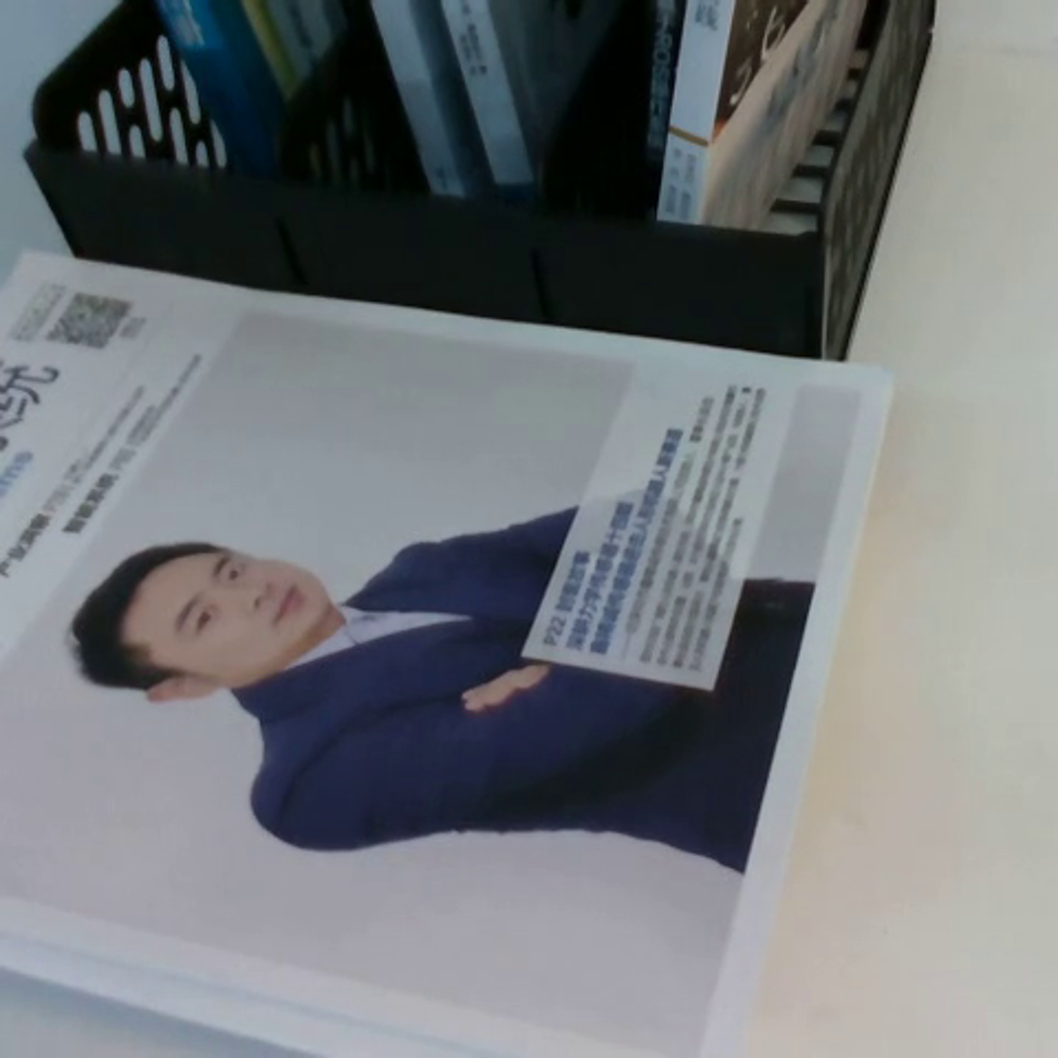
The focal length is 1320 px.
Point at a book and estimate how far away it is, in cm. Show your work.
Location: (428, 111)
Opposite edges: (403, 104), (462, 86)
Size in pixels = √((462 - 403)² + (104 - 86)²) = 62 px
Real size ≈ 2.1 cm
Distance = focal length × real size / size in pixels = 1320 × 2.1 / 62 = 44.7 cm
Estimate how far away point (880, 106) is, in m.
0.446
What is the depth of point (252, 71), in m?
0.445
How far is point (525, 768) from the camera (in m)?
0.318
